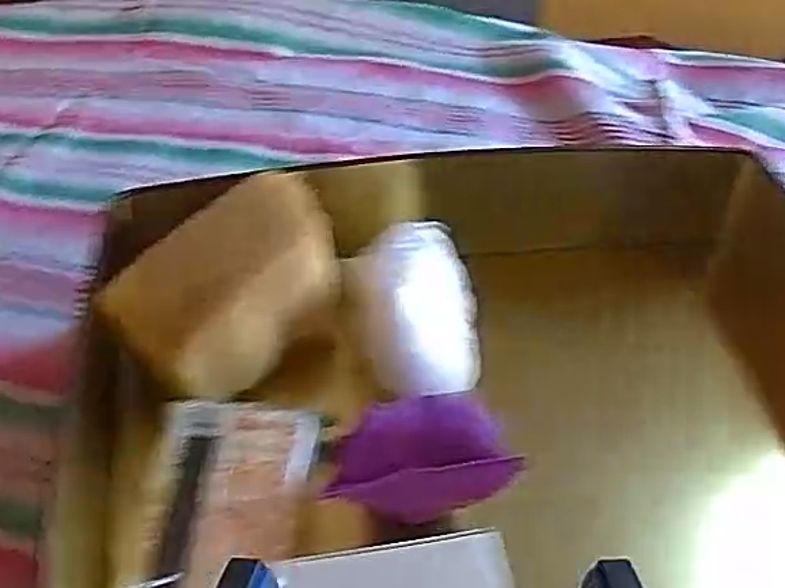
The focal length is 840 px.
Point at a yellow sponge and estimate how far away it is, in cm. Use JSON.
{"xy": [215, 300], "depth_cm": 27.2}
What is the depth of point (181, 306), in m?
0.271
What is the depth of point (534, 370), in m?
0.317
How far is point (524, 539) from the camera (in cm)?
26.4
